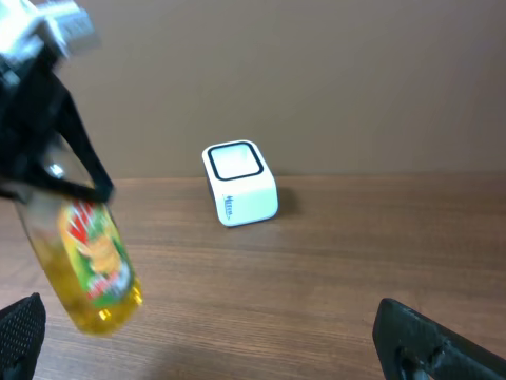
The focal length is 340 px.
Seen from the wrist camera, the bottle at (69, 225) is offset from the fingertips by 3.6 in left.
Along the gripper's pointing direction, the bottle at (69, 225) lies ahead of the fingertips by 4.6 in.
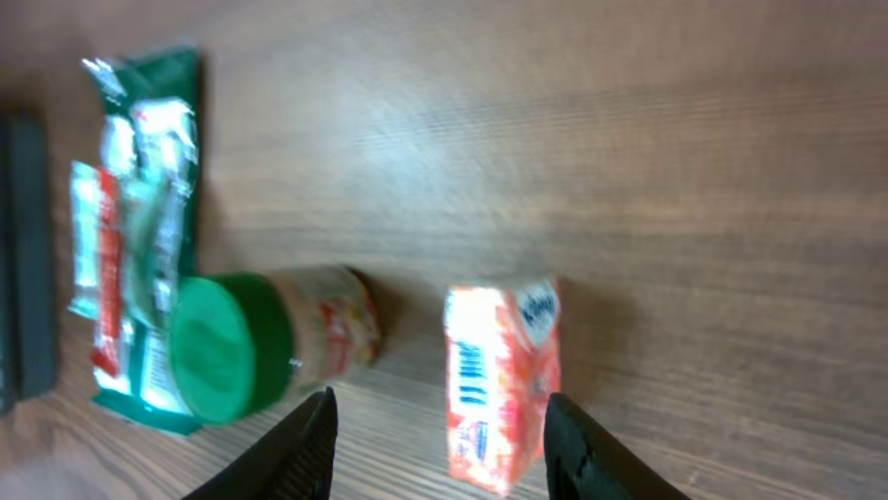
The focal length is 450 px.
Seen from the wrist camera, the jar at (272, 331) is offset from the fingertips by 2.8 in left.
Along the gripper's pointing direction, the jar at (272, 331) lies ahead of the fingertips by 3.4 in.
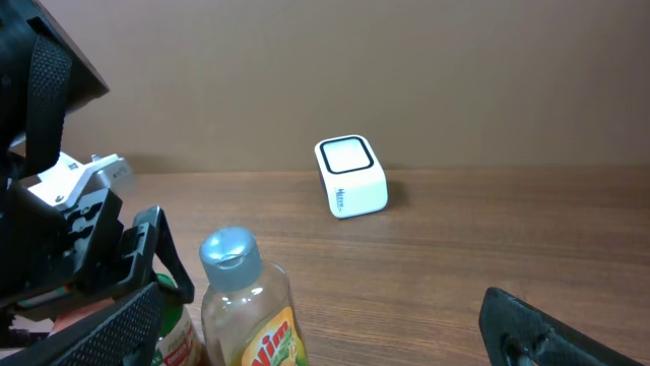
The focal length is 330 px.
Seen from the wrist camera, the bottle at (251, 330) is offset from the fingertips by 1.6 in left.
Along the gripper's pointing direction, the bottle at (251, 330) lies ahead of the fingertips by 2.4 in.
